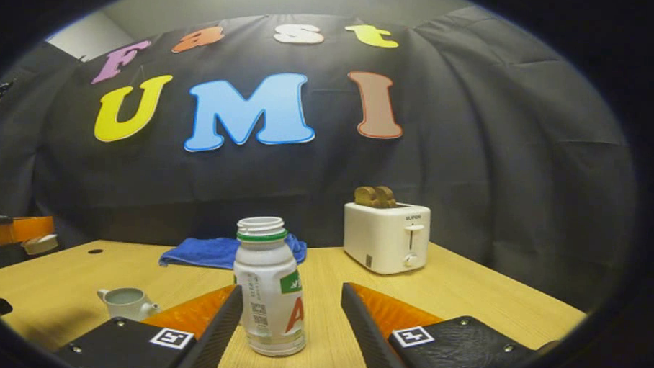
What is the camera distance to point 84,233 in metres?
0.469

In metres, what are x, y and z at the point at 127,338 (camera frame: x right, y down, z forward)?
(-0.069, 0.060, 0.042)

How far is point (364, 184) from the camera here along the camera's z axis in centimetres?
63.7

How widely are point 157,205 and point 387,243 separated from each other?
622 millimetres

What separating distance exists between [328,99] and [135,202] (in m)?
0.675

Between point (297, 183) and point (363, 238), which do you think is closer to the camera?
point (363, 238)

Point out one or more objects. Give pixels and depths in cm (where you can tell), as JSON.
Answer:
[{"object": "upright bottle", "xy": [269, 288], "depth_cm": 16.6}, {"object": "lid", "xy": [39, 244]}]

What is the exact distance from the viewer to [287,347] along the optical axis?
6.74 inches

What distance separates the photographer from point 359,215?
467 millimetres

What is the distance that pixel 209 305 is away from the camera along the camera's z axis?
0.307 feet

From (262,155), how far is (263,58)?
0.371 metres

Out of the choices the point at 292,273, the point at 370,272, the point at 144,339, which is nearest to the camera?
the point at 144,339

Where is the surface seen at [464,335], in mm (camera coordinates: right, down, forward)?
(60, 63, 64)

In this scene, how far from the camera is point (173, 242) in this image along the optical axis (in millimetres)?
563

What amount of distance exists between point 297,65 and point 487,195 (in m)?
0.770

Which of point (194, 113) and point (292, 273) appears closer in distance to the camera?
point (292, 273)

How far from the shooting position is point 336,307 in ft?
0.950

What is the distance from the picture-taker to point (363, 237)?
44.3 centimetres
